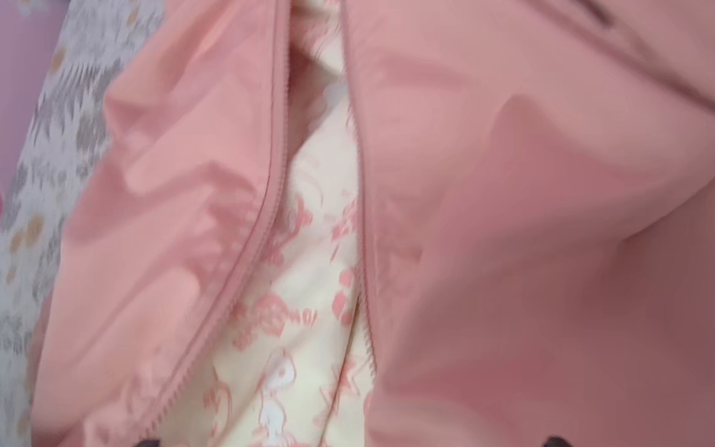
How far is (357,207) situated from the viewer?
229 mm

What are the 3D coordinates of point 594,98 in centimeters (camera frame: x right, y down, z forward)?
(9.2, -4.5, 16.8)

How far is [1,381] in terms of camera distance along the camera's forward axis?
0.431 meters

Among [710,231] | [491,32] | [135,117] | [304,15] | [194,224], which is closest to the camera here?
[710,231]

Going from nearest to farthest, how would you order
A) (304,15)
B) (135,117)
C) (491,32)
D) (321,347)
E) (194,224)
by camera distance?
1. (491,32)
2. (321,347)
3. (194,224)
4. (304,15)
5. (135,117)

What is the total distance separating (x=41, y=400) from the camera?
0.247m

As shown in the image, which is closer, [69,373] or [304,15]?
[69,373]

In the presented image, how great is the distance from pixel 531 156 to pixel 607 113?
30 mm

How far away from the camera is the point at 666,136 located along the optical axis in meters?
0.151

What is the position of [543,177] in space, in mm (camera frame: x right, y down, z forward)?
(72, -17, 168)

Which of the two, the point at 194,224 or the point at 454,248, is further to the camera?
the point at 194,224

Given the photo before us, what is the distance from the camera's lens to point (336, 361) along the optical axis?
0.227 m

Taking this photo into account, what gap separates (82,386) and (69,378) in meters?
0.011

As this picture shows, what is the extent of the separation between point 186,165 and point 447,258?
7.17 inches

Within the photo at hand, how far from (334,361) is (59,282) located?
0.180 meters

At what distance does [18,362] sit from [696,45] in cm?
56.0

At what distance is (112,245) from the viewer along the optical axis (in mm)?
262

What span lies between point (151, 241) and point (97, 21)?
0.436 meters

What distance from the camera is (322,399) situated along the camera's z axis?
227 millimetres

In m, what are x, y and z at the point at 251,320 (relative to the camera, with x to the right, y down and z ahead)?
(-0.062, 0.053, 0.251)

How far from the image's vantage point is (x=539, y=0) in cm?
18.9

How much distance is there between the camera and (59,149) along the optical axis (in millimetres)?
503

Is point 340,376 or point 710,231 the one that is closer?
point 710,231
